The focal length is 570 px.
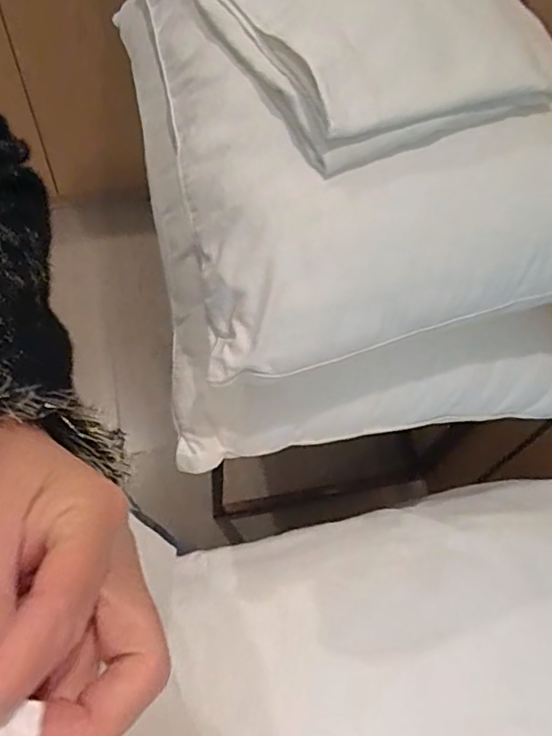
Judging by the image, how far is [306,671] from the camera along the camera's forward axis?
0.517 metres

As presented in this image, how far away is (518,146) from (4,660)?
427mm

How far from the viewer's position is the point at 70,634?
0.153m

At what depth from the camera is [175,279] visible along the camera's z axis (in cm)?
54.9

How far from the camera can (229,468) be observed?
111.1cm

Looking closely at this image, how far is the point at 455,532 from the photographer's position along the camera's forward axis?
57.8 cm

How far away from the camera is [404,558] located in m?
0.566

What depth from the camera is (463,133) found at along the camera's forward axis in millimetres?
394

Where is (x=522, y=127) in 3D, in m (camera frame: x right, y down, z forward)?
(0.178, -0.175, 0.414)

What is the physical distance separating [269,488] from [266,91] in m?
0.847

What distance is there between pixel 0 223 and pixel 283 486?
0.914 m

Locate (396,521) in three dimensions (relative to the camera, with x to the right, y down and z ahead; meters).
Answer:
(0.115, 0.147, 0.589)

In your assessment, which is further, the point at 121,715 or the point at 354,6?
the point at 354,6

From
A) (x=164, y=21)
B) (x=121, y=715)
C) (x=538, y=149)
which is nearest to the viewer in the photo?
(x=121, y=715)

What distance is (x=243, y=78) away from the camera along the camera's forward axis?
0.412 m

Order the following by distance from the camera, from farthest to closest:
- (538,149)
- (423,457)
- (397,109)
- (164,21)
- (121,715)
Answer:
1. (423,457)
2. (164,21)
3. (538,149)
4. (397,109)
5. (121,715)

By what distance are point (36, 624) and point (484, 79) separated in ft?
1.309

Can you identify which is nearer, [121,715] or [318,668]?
[121,715]

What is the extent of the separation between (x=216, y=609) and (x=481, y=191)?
41.3 cm

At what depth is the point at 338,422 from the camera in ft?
1.627

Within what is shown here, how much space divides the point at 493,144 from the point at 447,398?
22.2 centimetres

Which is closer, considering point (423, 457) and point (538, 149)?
point (538, 149)

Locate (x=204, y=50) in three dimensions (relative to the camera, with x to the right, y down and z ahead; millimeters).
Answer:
(-60, -267, 451)
